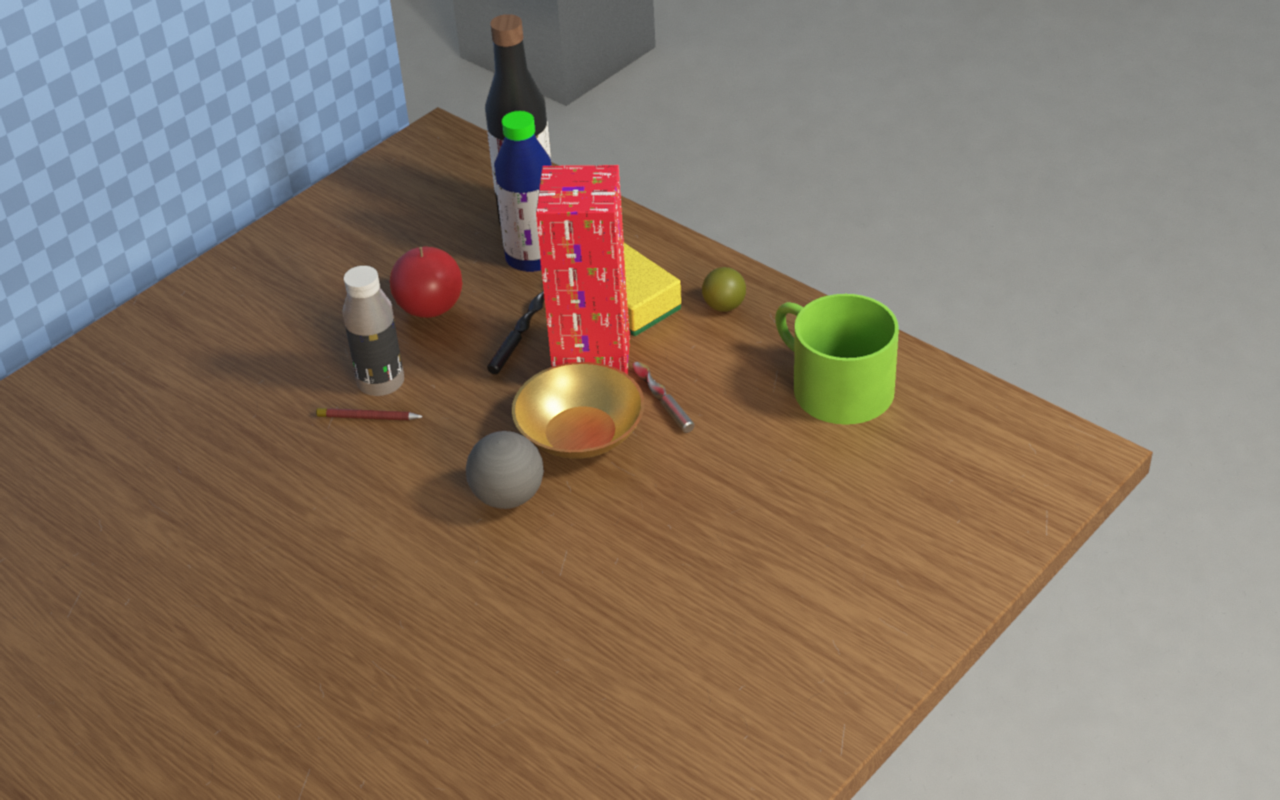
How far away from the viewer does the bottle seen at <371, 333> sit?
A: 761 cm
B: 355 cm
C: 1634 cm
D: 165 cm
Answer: D
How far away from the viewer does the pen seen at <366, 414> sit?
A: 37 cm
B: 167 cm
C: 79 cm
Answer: B
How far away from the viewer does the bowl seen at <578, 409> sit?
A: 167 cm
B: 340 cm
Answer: A
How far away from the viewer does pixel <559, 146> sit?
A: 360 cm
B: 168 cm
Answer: A
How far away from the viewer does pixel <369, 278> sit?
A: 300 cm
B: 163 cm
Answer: B
